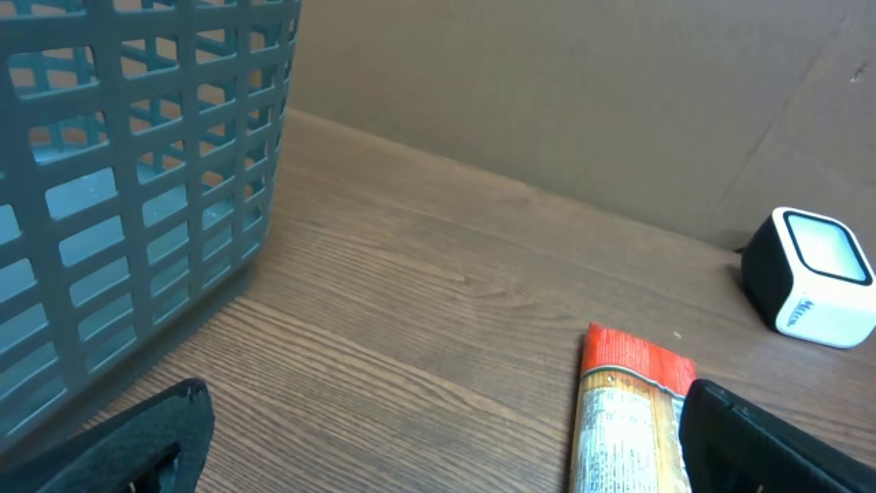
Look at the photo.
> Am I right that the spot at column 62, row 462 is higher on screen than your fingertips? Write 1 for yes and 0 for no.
0.
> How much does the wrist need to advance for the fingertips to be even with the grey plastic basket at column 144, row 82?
About 11.0 centimeters.
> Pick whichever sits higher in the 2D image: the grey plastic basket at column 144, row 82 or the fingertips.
The grey plastic basket at column 144, row 82.
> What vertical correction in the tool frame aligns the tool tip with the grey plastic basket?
5.5 centimeters up.
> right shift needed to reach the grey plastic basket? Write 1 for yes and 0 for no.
0
